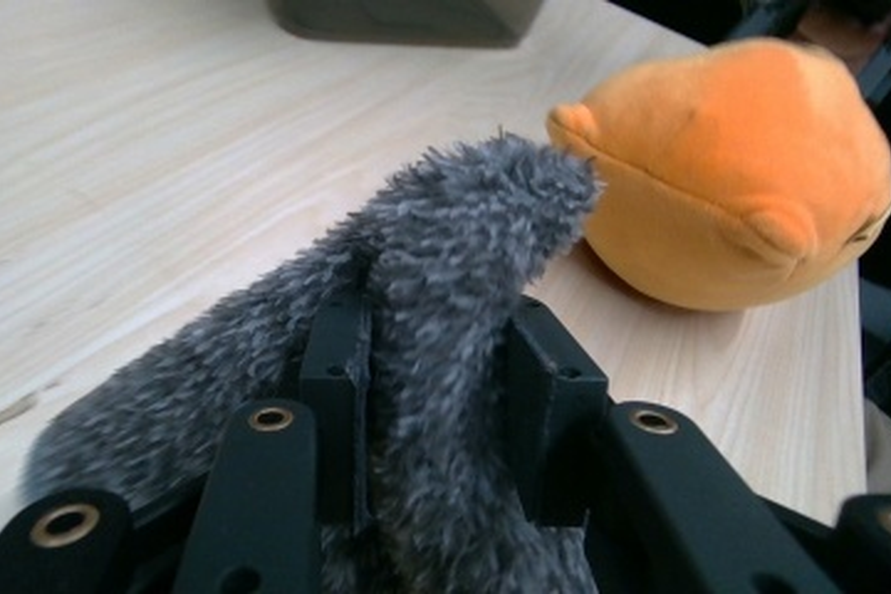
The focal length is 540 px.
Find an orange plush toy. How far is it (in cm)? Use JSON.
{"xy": [728, 134], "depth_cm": 19.2}
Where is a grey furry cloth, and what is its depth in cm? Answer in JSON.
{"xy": [456, 233], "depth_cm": 9.7}
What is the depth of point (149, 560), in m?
0.061
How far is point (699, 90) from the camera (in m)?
0.202
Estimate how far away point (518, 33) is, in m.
0.403
